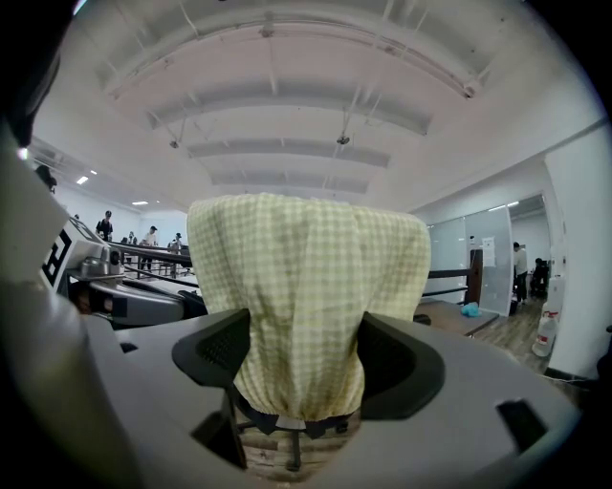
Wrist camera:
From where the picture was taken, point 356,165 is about 354 centimeters away.
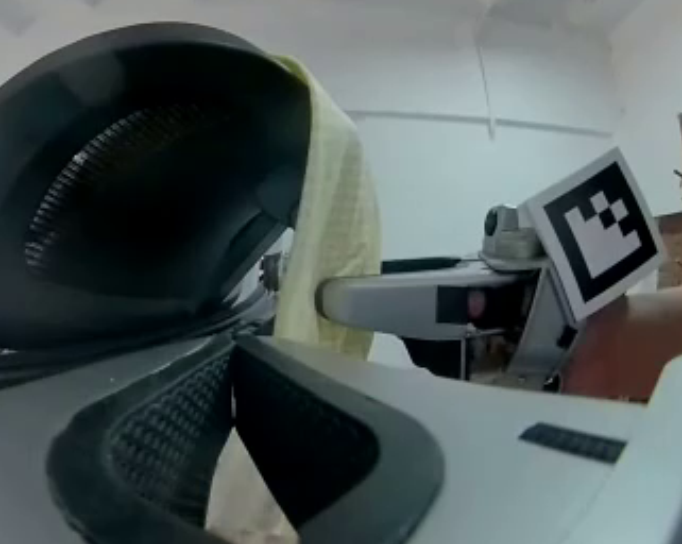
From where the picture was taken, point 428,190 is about 264 centimeters away.
